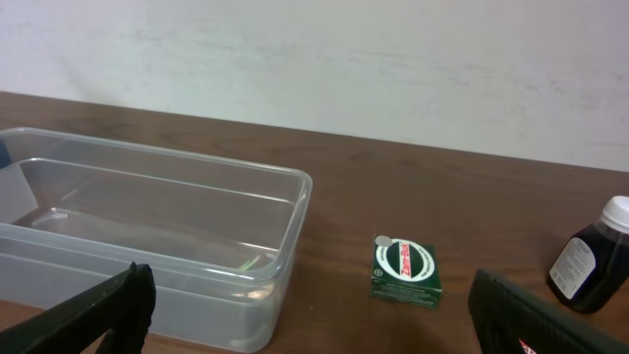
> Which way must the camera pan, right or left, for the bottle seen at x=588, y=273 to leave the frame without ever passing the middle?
left
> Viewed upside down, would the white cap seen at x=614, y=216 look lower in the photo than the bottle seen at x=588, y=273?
yes
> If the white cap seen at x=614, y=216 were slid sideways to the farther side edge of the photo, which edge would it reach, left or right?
left
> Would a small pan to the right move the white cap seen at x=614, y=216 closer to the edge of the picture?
no
